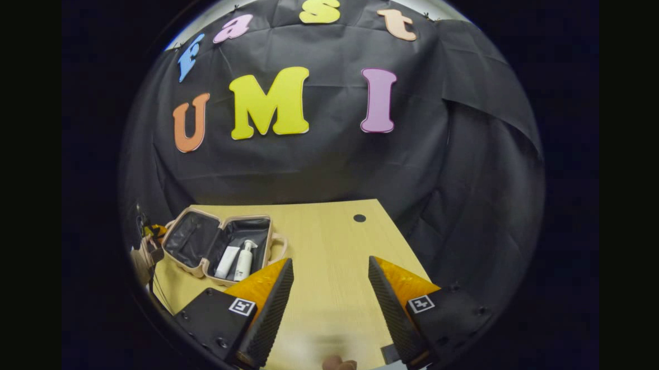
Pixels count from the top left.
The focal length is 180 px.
Q1. Let me know the depth of the suitcase seen at (219, 245). Reply in plain English.
A1. I'd say 51.5 centimeters.

Q2. For the log: distance between the suitcase seen at (219, 245) and the surface at (408, 187)? Reply in plain English.
A2. I get 91.3 centimeters.

Q3. how about the surface at (412, 170), is it farther than 190 centimeters from the camera
Answer yes or no.
A3. No

Q4. When you look at this picture and think about how far things are from the camera, which would you say is nearer, the surface at (476, 176) or the surface at (401, 219)? Reply in plain English.
A4. The surface at (476, 176) sits closer.

Q5. Measured from the camera, is the surface at (269, 92) farther than the surface at (408, 187)? Answer yes or no.
A5. No

Q6. Need to know the nearer one: the surface at (407, 129) or the surface at (389, 259). Reply in plain English.
A6. The nearer one is the surface at (389, 259).

